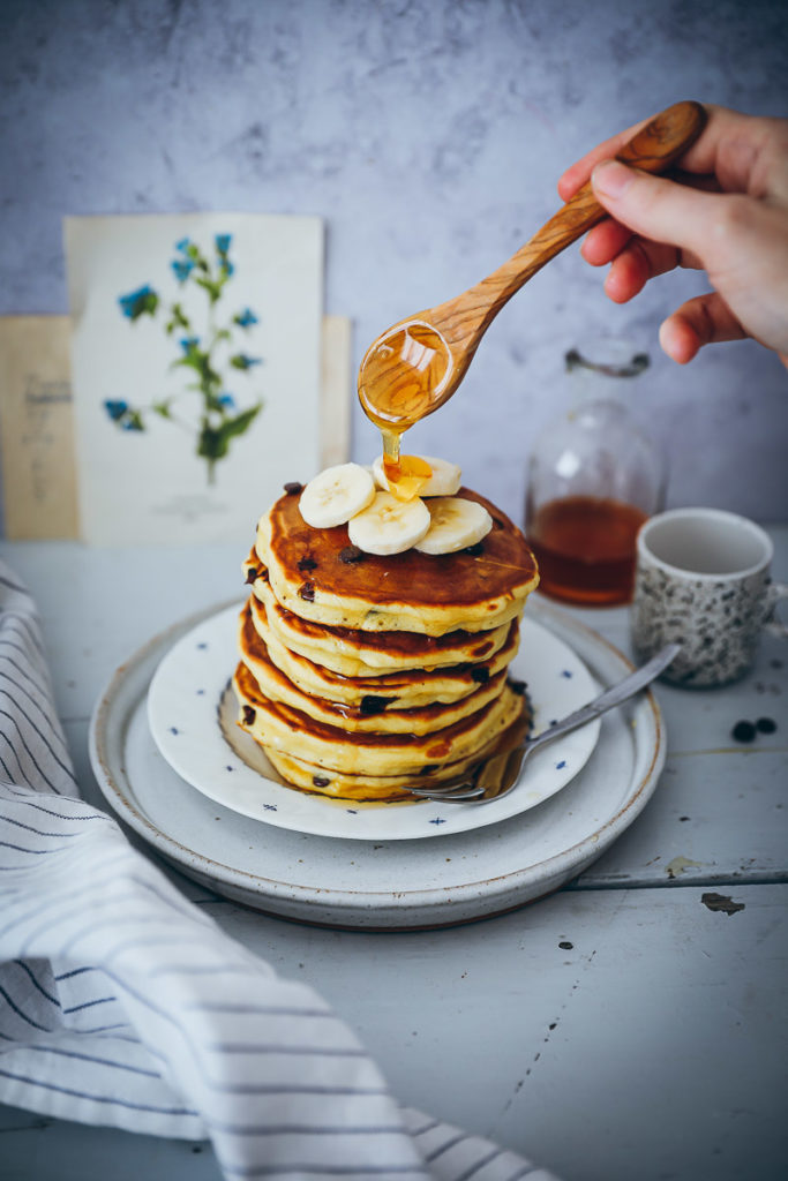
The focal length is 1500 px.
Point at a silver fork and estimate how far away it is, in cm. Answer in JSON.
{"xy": [513, 757], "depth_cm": 61.1}
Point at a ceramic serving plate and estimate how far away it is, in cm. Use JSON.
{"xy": [379, 864], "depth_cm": 57.9}
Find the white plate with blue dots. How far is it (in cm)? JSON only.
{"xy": [286, 806], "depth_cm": 58.4}
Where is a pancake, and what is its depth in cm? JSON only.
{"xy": [380, 655], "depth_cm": 56.3}
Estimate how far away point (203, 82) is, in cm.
71.1
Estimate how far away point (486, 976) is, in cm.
55.5
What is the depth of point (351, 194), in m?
0.749
